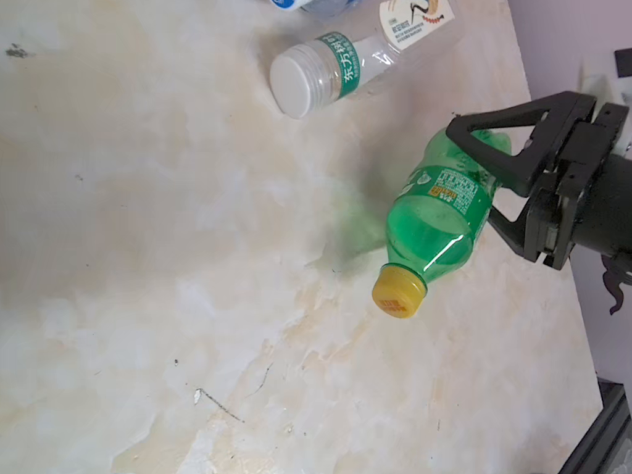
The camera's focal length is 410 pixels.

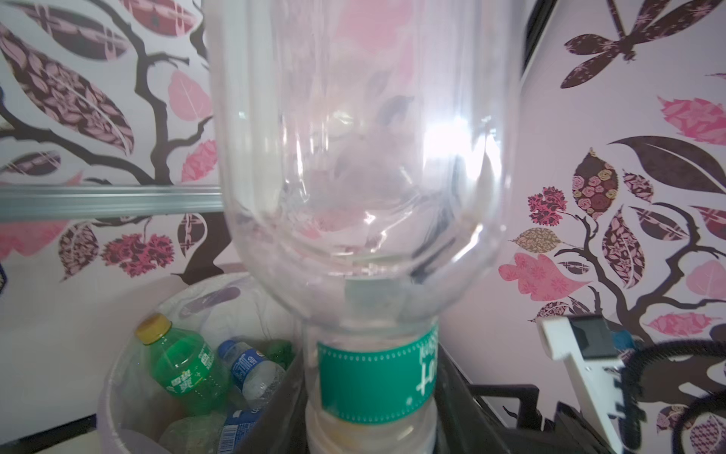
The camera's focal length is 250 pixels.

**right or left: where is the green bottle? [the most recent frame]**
left

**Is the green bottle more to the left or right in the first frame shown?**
right

